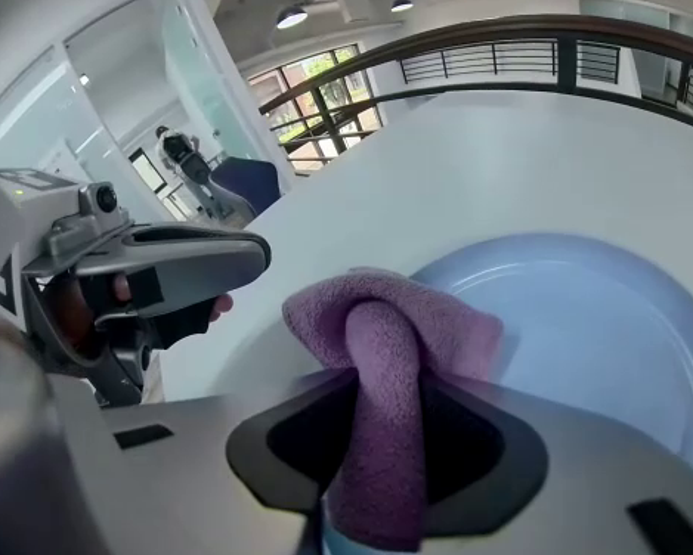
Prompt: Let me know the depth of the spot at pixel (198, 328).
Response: The camera is separated from the spot at pixel (198, 328) by 0.159 meters.

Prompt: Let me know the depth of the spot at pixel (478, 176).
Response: The camera is separated from the spot at pixel (478, 176) by 0.235 meters.

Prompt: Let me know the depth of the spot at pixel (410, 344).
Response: The camera is separated from the spot at pixel (410, 344) by 0.098 meters.

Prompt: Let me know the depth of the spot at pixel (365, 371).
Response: The camera is separated from the spot at pixel (365, 371) by 0.095 meters.

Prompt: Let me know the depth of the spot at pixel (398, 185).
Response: The camera is separated from the spot at pixel (398, 185) by 0.292 meters.

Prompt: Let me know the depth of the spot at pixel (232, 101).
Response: The camera is separated from the spot at pixel (232, 101) by 1.530 meters.

